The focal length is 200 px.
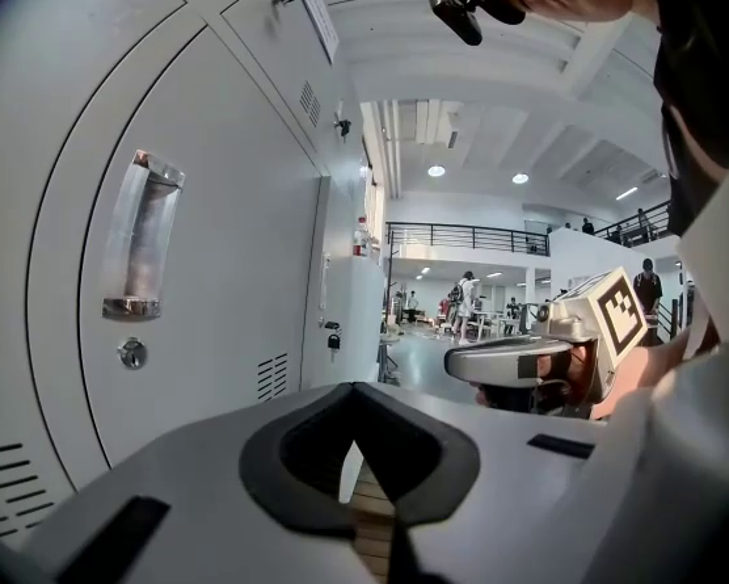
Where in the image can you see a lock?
[131, 352]

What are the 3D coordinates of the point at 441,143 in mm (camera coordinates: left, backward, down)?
(-2085, -4384, -3882)

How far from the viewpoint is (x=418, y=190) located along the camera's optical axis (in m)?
6.267

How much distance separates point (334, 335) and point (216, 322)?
227mm

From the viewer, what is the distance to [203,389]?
5.32 inches

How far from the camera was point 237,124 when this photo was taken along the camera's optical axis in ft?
0.460

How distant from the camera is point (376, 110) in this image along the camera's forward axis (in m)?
3.274

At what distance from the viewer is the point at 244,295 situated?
0.620 feet

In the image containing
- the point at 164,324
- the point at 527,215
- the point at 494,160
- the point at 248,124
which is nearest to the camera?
the point at 164,324

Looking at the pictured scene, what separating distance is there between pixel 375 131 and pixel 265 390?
5.292 meters

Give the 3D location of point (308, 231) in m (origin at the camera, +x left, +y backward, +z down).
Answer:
(0.096, -0.327, -0.105)

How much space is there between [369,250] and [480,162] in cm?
612.8

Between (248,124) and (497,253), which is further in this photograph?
(497,253)

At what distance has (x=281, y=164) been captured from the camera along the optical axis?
0.225 meters

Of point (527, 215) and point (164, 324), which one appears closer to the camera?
point (164, 324)

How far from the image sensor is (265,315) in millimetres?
227

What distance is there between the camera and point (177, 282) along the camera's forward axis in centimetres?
11.3

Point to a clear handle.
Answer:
(140, 239)

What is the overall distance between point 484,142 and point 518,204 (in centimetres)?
278.8
